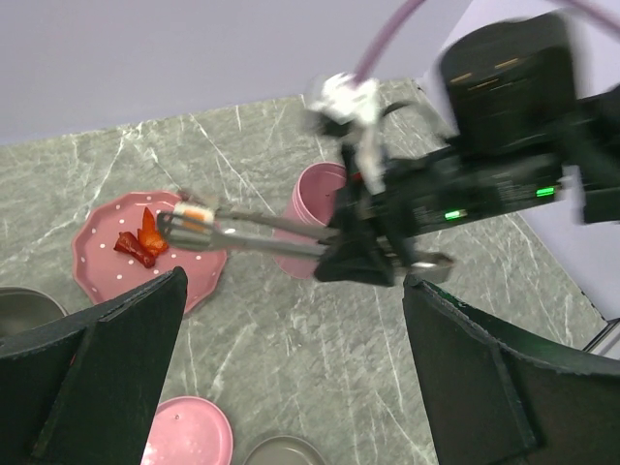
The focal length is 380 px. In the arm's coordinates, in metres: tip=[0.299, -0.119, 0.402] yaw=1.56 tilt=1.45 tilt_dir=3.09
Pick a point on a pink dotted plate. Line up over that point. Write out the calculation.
Pink dotted plate: pixel (116, 281)
Where the gripper would land: (212, 405)
Offset right in the image ≈ -0.144 m
Offset up in the image ≈ 0.143 m
Image right, in the arm's axes = (cos(yaw), sin(yaw)) = (cos(1.56), sin(1.56)) = (0.011, 1.000)
Image up, in the arm's axes = (-sin(yaw), cos(yaw)) = (-1.000, 0.011)
Move = offset right · image right + offset up · image up = -0.144 · (0.011, 1.000) + 0.143 · (-1.000, 0.011) = (-0.145, -0.142) m
Target = tip + move = (0.299, -0.119) + (-0.145, -0.142) = (0.154, -0.261) m
Distance to move = √((-0.145)² + (-0.142)²) = 0.203 m
Already lined up (within 0.02 m)? 0.203 ≥ 0.02, so no
